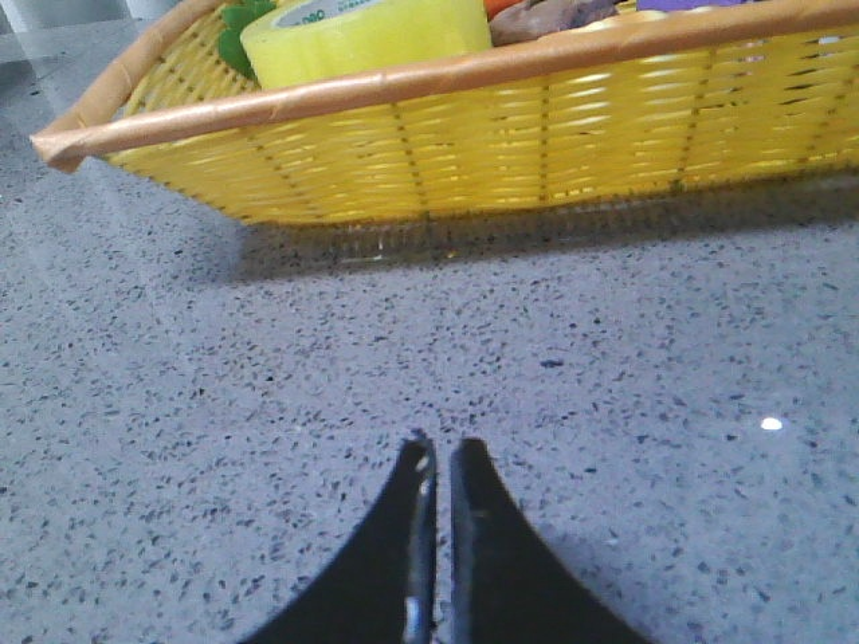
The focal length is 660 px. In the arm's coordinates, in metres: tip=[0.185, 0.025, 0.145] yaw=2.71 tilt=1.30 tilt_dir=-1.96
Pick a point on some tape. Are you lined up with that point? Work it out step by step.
Tape: pixel (364, 32)
Spot straight below the gripper: (468, 593)
Gap right in the picture ~ -0.019 m
Gap up in the picture ~ 0.202 m
Picture right, in the arm's axes = (cos(yaw), sin(yaw)) = (cos(2.71), sin(2.71)) = (-0.908, 0.418)
Picture up, in the arm's axes = (-sin(yaw), cos(yaw)) = (-0.418, -0.908)
Move = gap right * picture right + gap up * picture up = -0.019 * (-0.908, 0.418) + 0.202 * (-0.418, -0.908) = (-0.067, -0.191) m
Target = tip + move = (0.185, 0.025) + (-0.067, -0.191) = (0.118, -0.166) m
Length of the move = sqrt((-0.067)**2 + (-0.191)**2) = 0.202 m
Lined up (within 0.02 m)? 0.202 >= 0.02, so no
